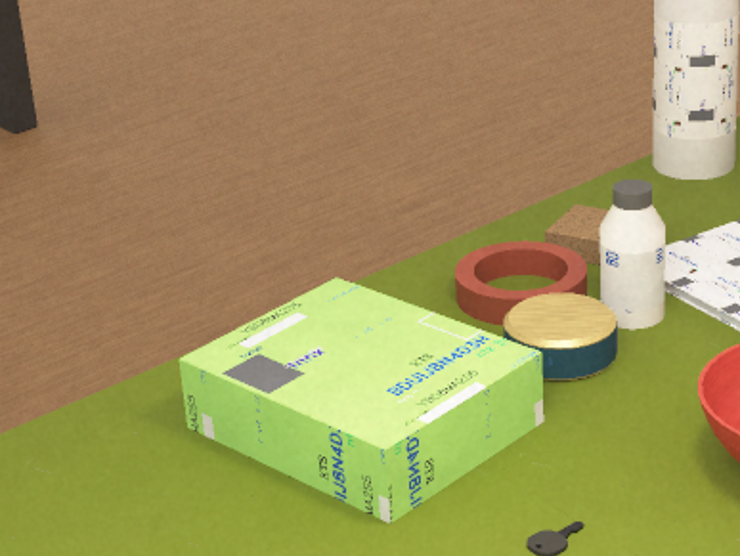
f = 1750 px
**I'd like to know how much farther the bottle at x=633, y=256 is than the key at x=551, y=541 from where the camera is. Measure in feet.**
0.7 ft

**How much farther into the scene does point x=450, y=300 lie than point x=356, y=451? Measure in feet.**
0.9 ft

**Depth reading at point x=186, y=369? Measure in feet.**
4.1 ft

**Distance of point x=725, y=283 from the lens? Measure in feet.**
4.6 ft

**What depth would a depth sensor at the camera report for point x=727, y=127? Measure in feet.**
5.2 ft

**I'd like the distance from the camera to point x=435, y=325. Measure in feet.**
4.1 ft

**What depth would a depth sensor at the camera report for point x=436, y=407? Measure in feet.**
3.8 ft

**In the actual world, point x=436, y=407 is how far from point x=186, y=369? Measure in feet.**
0.6 ft

